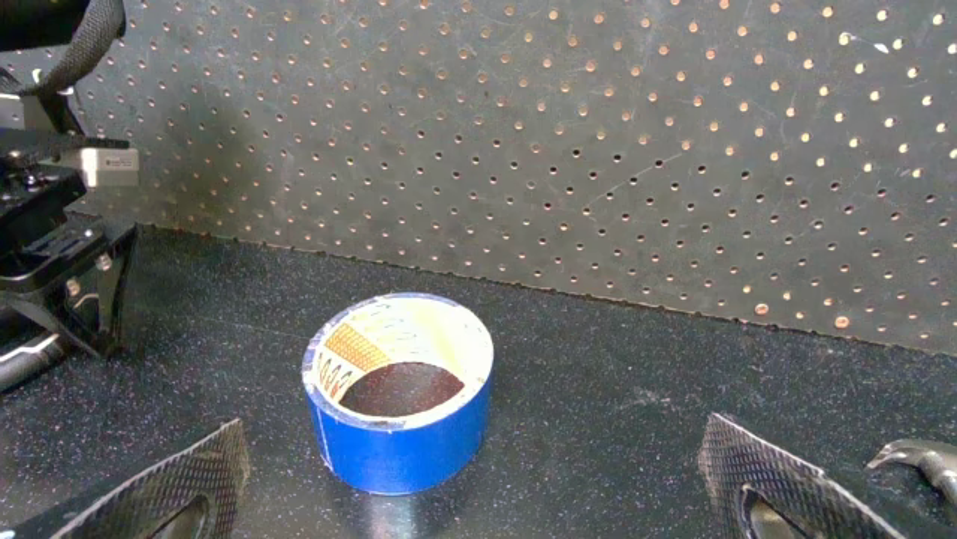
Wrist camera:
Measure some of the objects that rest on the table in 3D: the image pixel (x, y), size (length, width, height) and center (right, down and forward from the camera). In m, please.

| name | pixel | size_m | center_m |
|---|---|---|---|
| blue tape roll | [377, 455] | [0.086, 0.084, 0.048] | [-0.037, 0.061, 0.243] |

